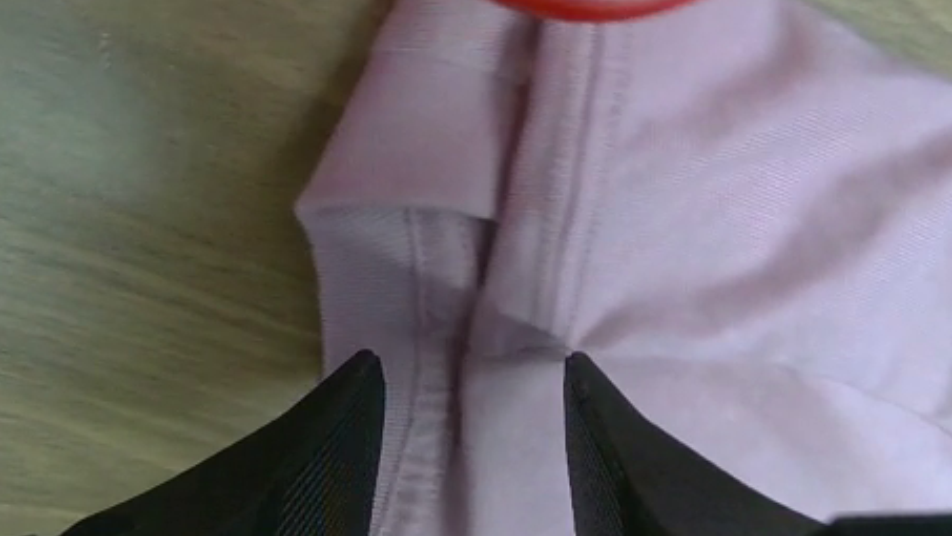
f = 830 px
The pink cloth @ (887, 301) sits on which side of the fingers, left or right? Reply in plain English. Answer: Right, as far as I can tell.
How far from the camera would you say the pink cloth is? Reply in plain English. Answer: Around 17.4 cm.
